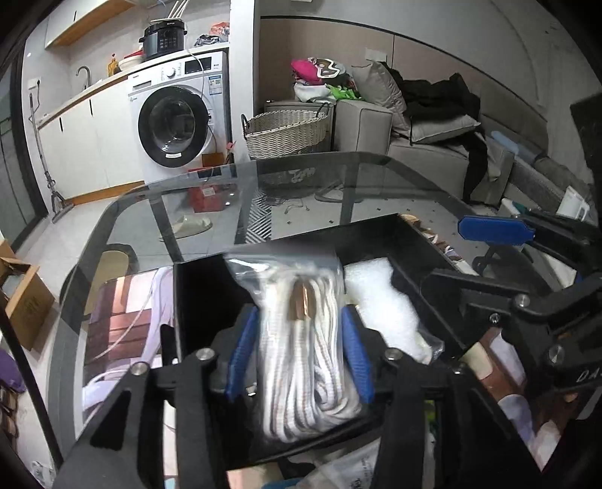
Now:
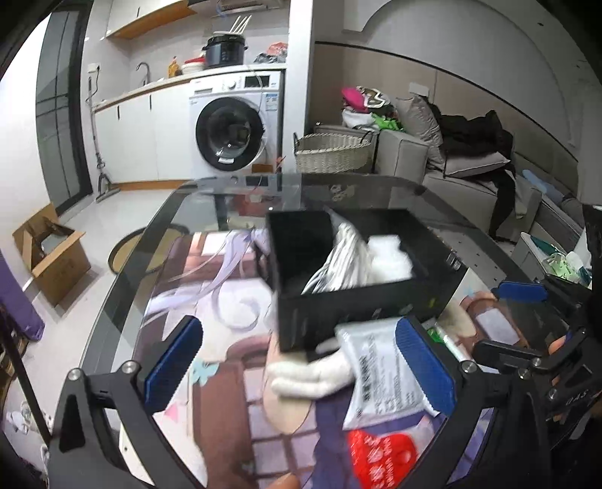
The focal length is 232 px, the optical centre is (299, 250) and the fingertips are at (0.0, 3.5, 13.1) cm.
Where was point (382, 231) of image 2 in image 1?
[362, 247]
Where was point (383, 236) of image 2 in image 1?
[367, 262]
